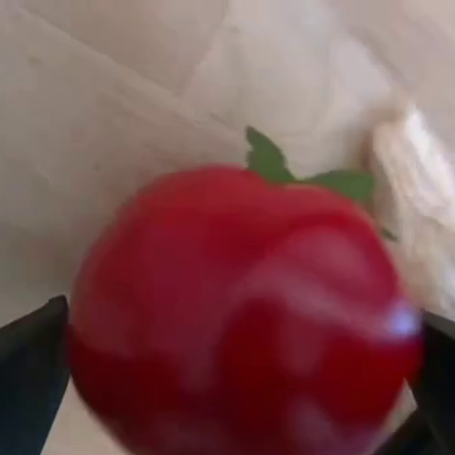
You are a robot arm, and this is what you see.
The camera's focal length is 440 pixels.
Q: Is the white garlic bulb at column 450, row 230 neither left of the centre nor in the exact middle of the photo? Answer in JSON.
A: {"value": "yes"}
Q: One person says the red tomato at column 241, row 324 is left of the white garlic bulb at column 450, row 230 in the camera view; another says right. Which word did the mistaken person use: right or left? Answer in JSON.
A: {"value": "right"}
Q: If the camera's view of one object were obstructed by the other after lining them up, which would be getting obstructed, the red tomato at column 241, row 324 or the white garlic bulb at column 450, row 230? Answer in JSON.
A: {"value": "the white garlic bulb"}
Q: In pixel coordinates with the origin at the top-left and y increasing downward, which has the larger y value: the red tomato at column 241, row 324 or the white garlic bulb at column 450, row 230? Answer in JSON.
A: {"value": "the red tomato"}
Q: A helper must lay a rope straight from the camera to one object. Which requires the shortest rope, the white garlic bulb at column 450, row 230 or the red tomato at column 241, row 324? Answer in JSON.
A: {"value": "the red tomato"}
